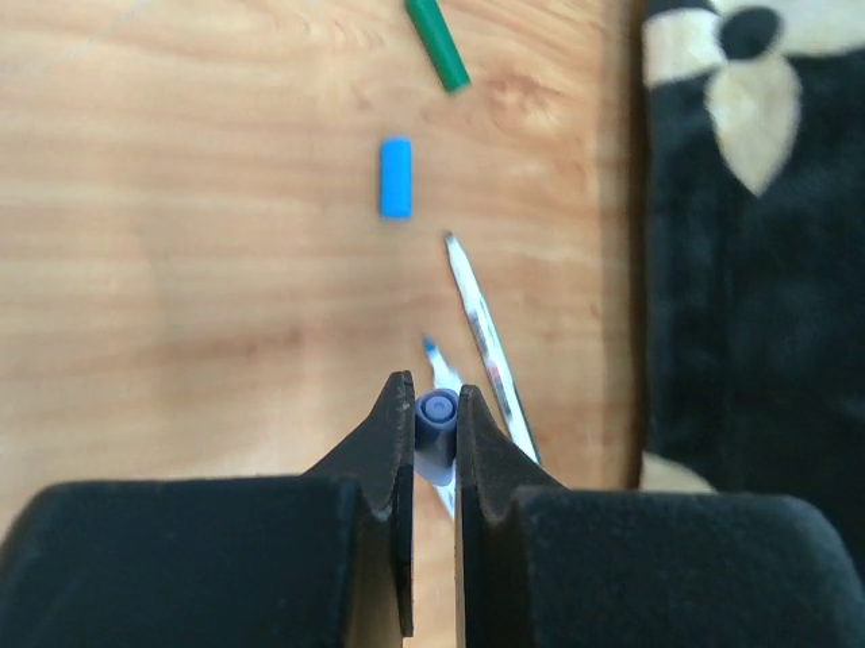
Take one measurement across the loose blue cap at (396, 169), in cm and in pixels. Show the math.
Actual span ≈ 3.3 cm
Edges: (396, 137), (396, 219)
Apparent span = 219 − 137 = 82 px
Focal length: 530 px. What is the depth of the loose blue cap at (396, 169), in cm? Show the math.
Depth = focal length × actual span ÷ apparent span = 530 × 3.3 ÷ 82 = 21.3 cm
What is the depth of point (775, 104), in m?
0.244
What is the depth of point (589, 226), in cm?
29.6
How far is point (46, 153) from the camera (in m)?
0.151
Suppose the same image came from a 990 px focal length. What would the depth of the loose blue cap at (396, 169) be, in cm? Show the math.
Depth = focal length × actual span ÷ apparent span = 990 × 3.3 ÷ 82 = 39.8 cm
